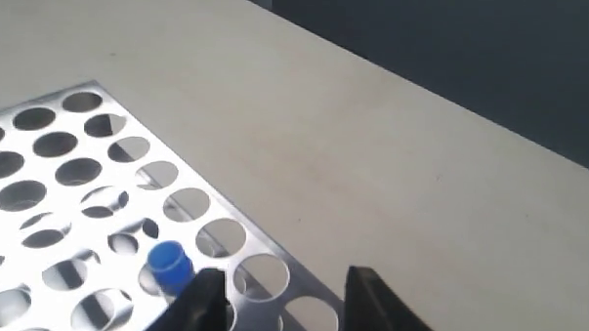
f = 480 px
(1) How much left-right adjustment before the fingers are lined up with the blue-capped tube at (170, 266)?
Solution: 3.5 centimetres left
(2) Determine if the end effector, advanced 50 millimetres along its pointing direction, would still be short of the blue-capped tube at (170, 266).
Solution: no
